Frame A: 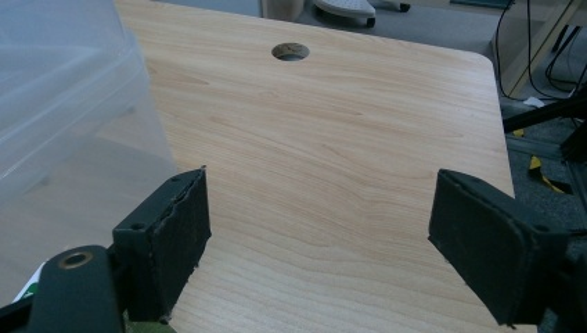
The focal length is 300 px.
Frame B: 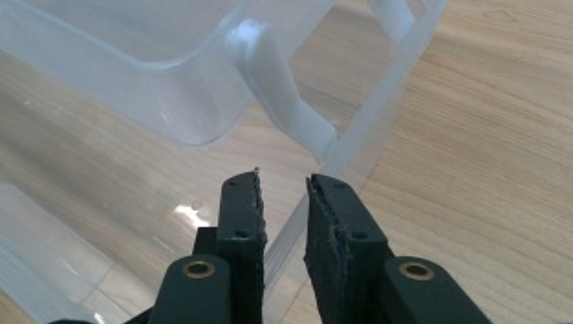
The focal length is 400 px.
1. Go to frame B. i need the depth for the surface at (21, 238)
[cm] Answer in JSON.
{"result_cm": 21.9}
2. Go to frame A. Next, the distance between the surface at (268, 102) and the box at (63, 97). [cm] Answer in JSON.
{"result_cm": 20.4}
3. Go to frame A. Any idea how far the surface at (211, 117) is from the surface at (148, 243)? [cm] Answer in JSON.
{"result_cm": 25.7}
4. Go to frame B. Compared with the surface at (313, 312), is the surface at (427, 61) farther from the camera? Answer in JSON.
{"result": true}
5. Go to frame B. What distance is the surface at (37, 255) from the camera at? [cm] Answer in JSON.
{"result_cm": 21.4}
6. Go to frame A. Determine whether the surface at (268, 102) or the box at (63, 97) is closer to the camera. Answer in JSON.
{"result": "box at (63, 97)"}
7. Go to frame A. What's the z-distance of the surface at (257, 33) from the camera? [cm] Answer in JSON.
{"result_cm": 42.9}
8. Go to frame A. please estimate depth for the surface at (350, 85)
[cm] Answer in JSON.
{"result_cm": 34.4}
